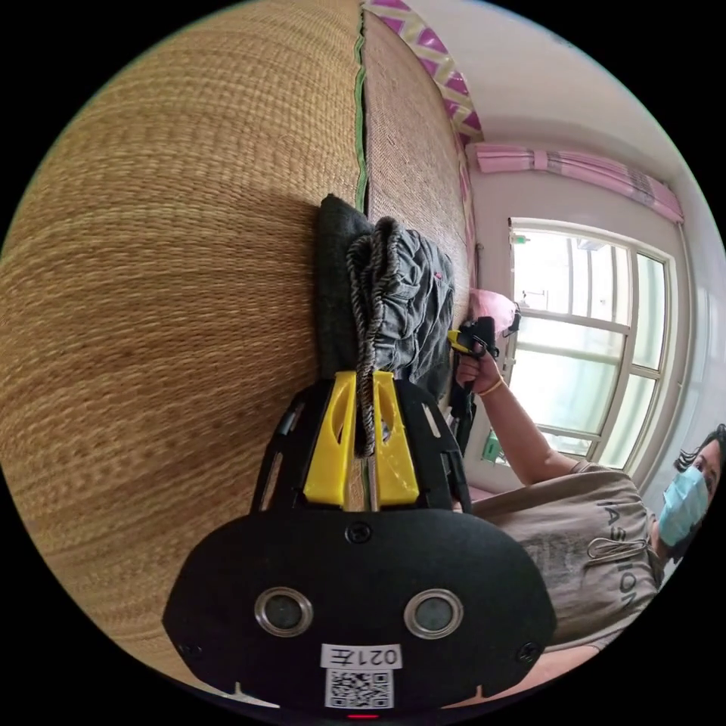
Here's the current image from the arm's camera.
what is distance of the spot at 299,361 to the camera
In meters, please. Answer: Somewhere near 0.215 m.
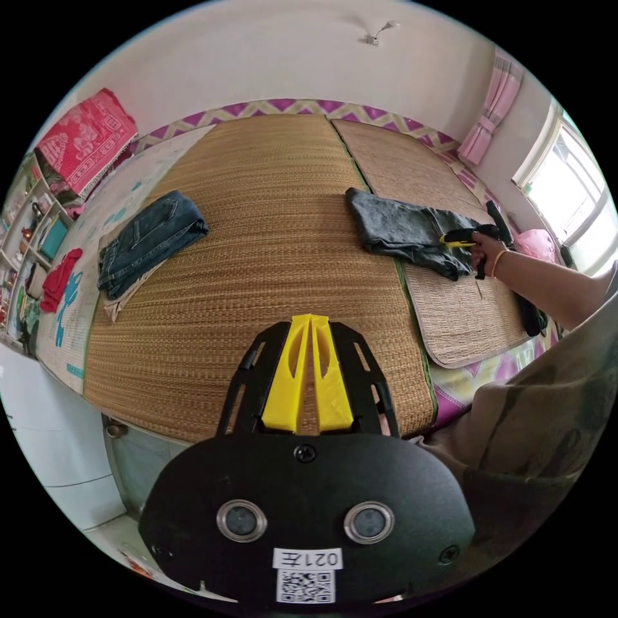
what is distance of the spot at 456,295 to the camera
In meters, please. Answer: Somewhere near 0.571 m.
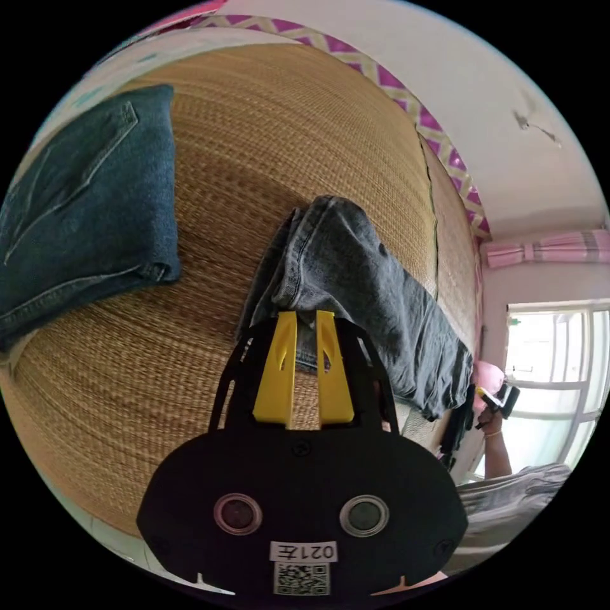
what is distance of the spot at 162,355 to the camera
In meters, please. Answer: Somewhere near 0.155 m.
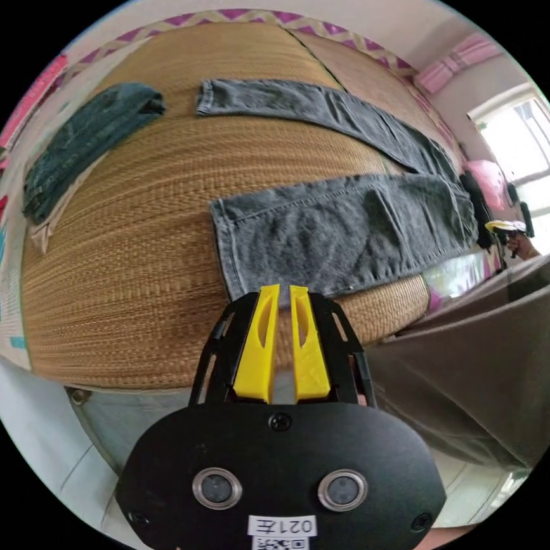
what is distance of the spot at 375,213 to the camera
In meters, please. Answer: Somewhere near 0.398 m.
